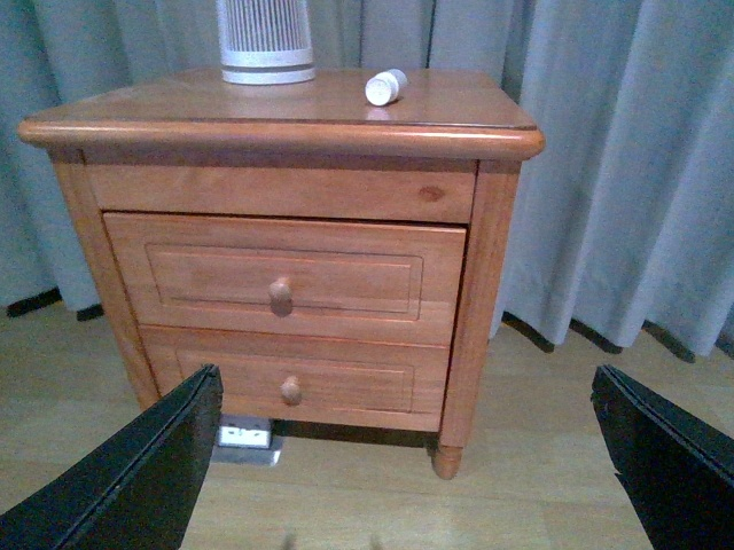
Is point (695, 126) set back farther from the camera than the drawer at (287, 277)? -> Yep
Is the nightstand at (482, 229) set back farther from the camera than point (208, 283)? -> Nope
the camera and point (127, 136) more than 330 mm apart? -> Yep
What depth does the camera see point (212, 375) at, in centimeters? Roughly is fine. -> About 10 cm from the camera.
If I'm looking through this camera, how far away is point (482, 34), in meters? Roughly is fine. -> Point (482, 34) sits about 0.70 m away.
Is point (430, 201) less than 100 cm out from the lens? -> Yep
